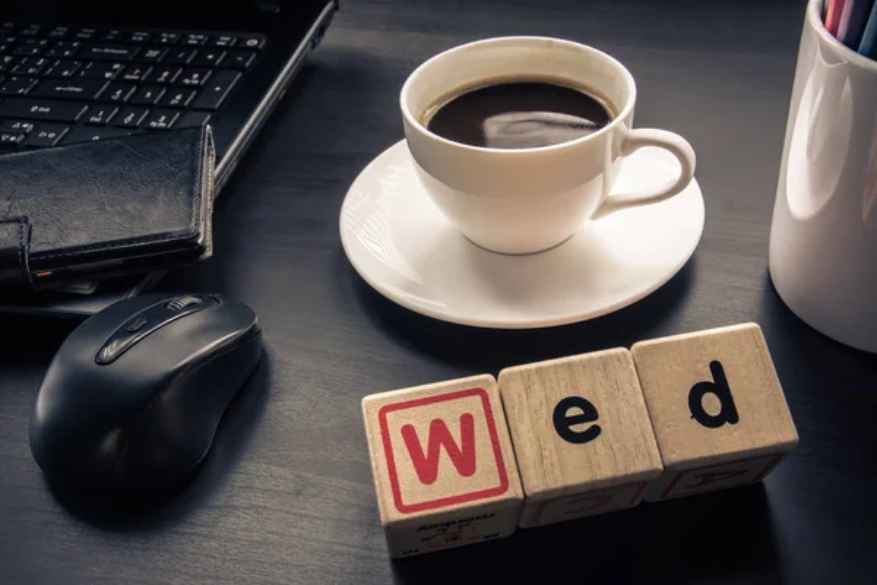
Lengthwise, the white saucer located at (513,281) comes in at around 141 mm.
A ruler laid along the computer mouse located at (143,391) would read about 92 mm.
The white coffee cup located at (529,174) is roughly 84 mm across.
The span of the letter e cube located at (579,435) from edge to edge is 46 mm.
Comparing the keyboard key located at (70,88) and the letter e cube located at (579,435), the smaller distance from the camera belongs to the letter e cube.
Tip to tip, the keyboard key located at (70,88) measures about 36 mm.
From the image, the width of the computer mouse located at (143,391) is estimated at 64 mm.
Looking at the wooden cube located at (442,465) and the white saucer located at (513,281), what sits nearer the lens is the wooden cube.
